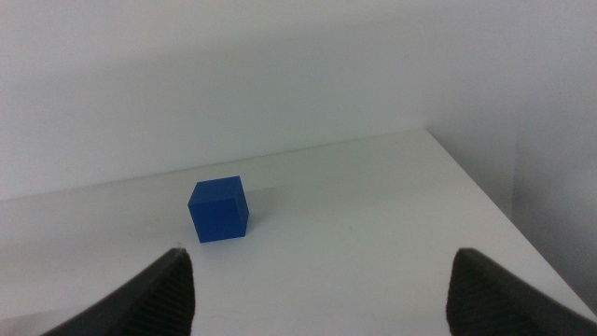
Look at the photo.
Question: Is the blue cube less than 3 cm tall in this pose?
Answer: no

